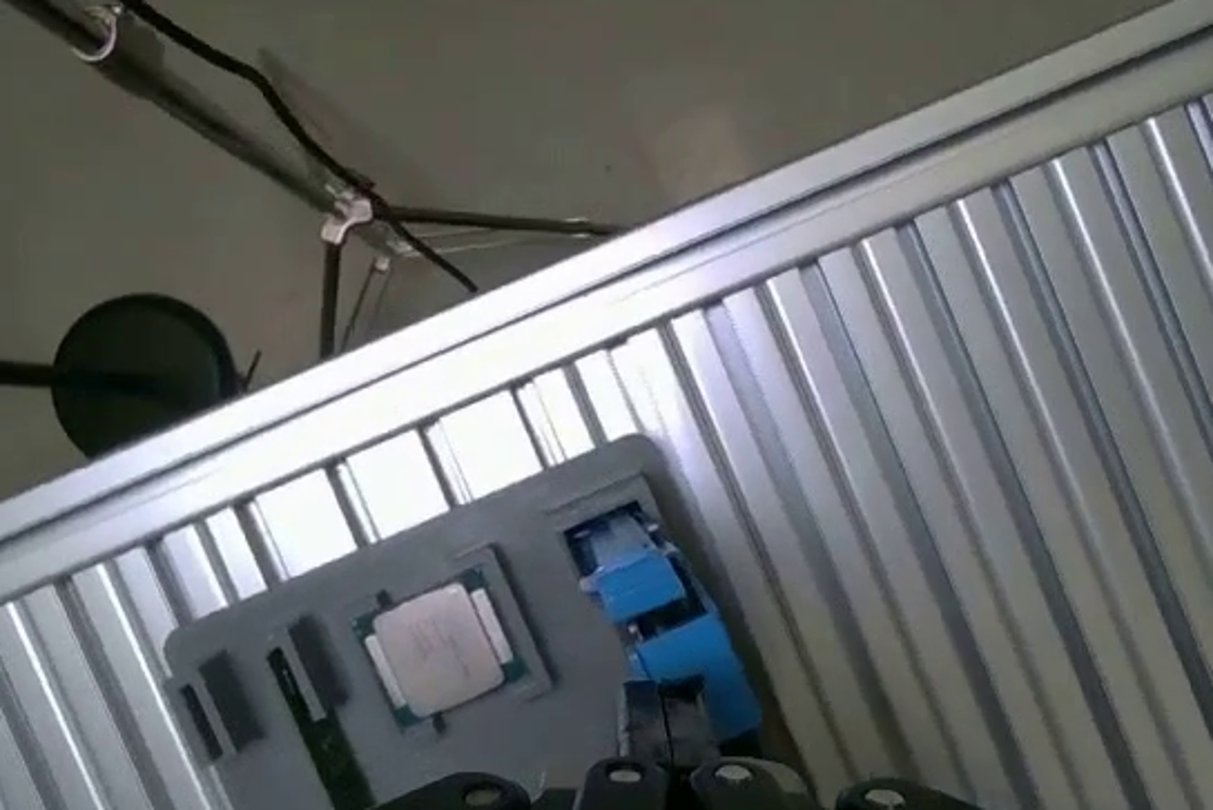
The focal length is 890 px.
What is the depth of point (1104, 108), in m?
0.337
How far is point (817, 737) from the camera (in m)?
0.337
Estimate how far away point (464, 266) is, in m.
1.116
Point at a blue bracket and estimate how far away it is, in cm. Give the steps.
Location: (641, 579)
Edge pixels: (630, 648), (713, 600)
Size in the image = √((713 - 630)² + (648 - 600)²) = 96 px
Physical size ≈ 2.3 cm
Depth = focal length × physical size / size in the image = 890 × 2.3 / 96 = 21.3 cm
